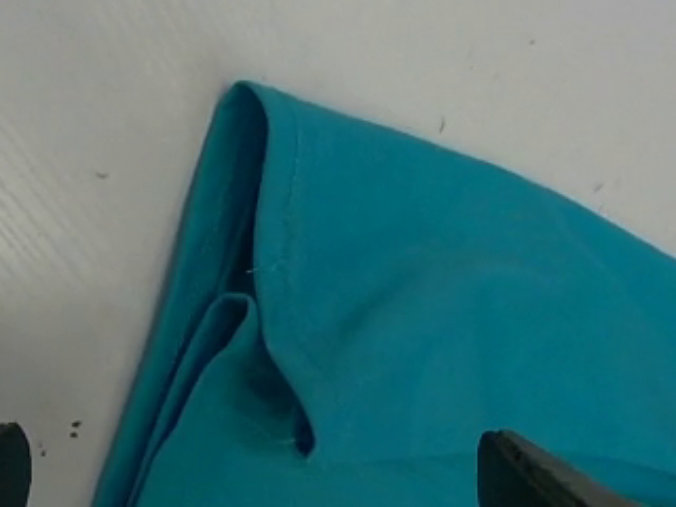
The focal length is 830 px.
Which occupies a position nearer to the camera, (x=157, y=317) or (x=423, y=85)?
(x=157, y=317)

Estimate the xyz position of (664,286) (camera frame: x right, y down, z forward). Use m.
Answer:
(0.139, 0.015, 0.364)

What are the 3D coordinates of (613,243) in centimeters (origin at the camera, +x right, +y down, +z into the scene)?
(11.0, -0.3, 34.2)

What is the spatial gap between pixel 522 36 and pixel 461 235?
0.083 meters

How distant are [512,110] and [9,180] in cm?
18.7

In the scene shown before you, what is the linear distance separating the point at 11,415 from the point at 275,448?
3.35 inches

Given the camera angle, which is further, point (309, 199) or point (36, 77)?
point (309, 199)

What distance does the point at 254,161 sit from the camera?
254mm

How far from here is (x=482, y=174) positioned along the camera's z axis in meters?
0.295

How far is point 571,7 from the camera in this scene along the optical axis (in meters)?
0.336

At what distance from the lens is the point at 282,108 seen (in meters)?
0.247

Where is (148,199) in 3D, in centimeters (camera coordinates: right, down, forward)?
(-5.4, -1.5, 23.7)

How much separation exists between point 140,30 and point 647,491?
0.968 feet

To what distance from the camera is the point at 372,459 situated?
28.2 centimetres

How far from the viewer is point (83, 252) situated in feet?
0.740

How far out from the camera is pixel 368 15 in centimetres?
27.9

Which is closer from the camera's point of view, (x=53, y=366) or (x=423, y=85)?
(x=53, y=366)

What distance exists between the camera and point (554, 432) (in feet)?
1.088

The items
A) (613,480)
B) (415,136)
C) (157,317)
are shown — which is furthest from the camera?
(613,480)

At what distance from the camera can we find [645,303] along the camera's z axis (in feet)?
1.162

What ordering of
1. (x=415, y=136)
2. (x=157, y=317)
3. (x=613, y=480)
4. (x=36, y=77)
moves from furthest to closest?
(x=613, y=480), (x=415, y=136), (x=157, y=317), (x=36, y=77)

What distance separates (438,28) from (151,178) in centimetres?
11.9

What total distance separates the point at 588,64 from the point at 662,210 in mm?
80
